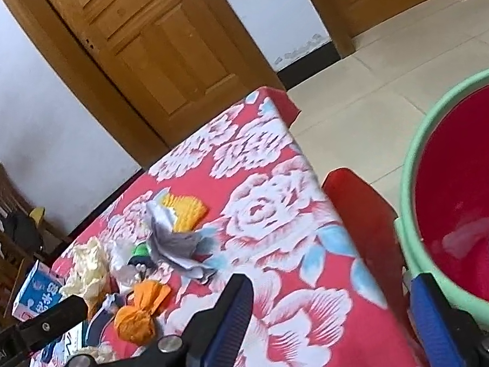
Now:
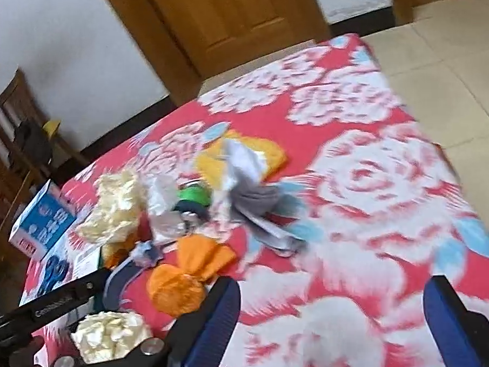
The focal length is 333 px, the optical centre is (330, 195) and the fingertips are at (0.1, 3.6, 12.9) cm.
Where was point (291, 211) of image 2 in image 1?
[208, 249]
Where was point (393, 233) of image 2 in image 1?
[275, 250]
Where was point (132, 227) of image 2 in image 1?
[101, 284]
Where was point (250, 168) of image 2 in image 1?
[166, 222]
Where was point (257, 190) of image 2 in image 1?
[175, 237]
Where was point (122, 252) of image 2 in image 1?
[98, 305]
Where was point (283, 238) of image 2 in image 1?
[194, 270]
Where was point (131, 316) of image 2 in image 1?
[103, 346]
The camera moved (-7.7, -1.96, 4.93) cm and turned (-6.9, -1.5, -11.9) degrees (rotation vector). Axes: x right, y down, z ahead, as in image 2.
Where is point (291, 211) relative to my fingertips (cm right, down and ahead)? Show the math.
Same point in image 1: (208, 249)
Lens distortion: too large to triangulate
Depth by eye ≈ 23.5 cm
Right of the camera = (x - centre x) × depth / focal length = (291 - 330) × 23.5 / 333 = -2.8 cm
Down from the camera = (y - centre y) × depth / focal length = (211 - 195) × 23.5 / 333 = 1.1 cm
From the fingertips = (right, down, depth) - fingertips = (-2.8, 1.1, 23.5) - (0.1, 3.6, 12.9) = (-2.9, -2.5, 10.6) cm
Would the fingertips close on that exact spot? no
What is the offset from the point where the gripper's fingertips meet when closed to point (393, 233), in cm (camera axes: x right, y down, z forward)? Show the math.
Same point in image 1: (275, 250)
Lens distortion: small
Without the rotation = (275, 250) rotated by (6.9, 1.5, 11.9) degrees = (279, 198)
Disparity in x = 279 - 393 = -114 px
Pixels from centre = 279 - 330 = -51 px
Depth = (focal length × move right - pixels from centre × move ahead) / disparity = (333 × (-7.7) - (-51) × 4.93) / (-114) = (-2564.1 - (-251.43)) / (-114) = -2312.67 / (-114) = 20.3 cm
Right of the camera = (x - centre x) × depth / focal length = (393 - 330) × 20.3 / 333 = 3.8 cm
Down from the camera = (y - centre y) × depth / focal length = (233 - 195) × 20.3 / 333 = 2.3 cm
From the fingertips = (right, down, depth) - fingertips = (3.8, 2.3, 20.3) - (0.1, 3.6, 12.9) = (3.7, -1.3, 7.4) cm
Would the fingertips close on that exact spot? no
